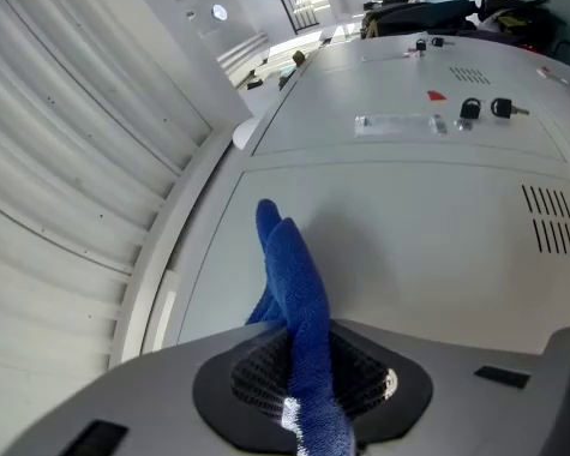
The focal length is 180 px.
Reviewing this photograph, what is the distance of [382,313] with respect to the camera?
0.103 meters

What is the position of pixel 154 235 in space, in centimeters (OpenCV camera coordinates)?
(-77.3, 4.3, 96.7)

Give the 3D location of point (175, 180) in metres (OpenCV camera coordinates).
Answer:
(-0.764, -0.328, 1.167)

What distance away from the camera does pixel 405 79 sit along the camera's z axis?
211 millimetres

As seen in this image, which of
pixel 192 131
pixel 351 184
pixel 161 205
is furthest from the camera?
pixel 192 131

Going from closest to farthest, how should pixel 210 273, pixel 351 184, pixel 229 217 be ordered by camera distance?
pixel 351 184 → pixel 210 273 → pixel 229 217

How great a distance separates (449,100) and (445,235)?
214 mm

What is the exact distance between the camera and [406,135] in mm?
161

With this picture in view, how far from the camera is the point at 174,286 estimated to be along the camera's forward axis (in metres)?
0.865

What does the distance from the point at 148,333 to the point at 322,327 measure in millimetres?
1169

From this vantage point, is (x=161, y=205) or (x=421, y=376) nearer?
(x=421, y=376)

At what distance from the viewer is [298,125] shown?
25.0cm

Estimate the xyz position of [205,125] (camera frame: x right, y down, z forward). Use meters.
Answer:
(-0.648, -0.819, 1.309)

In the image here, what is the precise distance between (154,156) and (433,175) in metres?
1.386

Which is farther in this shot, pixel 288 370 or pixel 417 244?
pixel 417 244

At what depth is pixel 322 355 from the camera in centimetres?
8.1

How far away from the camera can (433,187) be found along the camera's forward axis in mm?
123

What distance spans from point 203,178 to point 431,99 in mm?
1243

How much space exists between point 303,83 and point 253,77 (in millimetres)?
5108

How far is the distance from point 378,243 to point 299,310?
0.258 feet

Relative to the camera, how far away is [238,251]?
7.24 inches

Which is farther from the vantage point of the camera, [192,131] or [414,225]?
[192,131]

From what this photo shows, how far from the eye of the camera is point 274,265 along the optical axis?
105 mm
